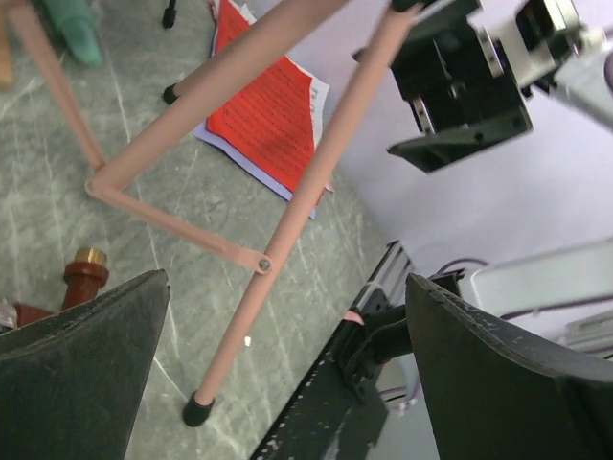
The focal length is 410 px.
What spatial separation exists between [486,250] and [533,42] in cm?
46.8

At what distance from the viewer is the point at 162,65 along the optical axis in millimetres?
458

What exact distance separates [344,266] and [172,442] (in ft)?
1.18

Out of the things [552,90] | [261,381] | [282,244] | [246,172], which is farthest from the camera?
[246,172]

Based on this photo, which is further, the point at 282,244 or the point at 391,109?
the point at 391,109

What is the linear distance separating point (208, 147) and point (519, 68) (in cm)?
32.1

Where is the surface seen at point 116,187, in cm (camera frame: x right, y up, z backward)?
(-13.2, 3.0, -28.4)

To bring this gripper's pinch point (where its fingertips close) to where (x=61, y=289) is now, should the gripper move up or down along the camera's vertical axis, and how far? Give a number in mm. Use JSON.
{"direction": "down", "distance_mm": 22}

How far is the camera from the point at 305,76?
74.4 cm

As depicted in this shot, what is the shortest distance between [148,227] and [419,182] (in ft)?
1.79

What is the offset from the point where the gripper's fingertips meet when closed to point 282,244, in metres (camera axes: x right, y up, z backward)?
(-0.006, 0.010, -0.083)

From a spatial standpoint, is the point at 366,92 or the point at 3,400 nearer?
the point at 3,400

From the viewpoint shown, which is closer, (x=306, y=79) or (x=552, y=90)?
(x=552, y=90)

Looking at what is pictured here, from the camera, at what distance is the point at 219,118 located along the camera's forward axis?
0.48 m

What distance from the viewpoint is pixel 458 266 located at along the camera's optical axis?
0.79m

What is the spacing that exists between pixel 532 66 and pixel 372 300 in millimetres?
365

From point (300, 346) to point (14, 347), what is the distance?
1.278 ft

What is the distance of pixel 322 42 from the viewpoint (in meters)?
0.76

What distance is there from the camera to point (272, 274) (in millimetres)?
243

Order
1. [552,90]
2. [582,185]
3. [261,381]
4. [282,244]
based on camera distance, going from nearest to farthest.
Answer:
1. [282,244]
2. [261,381]
3. [552,90]
4. [582,185]

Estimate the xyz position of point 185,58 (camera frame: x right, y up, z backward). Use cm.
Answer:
(-14.7, 20.7, -49.8)

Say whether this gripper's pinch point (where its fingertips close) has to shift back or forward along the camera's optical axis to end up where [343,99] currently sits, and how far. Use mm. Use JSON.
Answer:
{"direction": "forward", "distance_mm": 52}

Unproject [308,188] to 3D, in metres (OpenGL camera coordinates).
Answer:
(0.001, 0.022, -0.218)

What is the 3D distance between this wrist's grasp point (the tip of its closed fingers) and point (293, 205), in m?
0.08

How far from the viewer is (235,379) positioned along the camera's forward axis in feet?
1.19

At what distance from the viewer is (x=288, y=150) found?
601 millimetres

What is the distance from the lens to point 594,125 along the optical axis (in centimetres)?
63.0
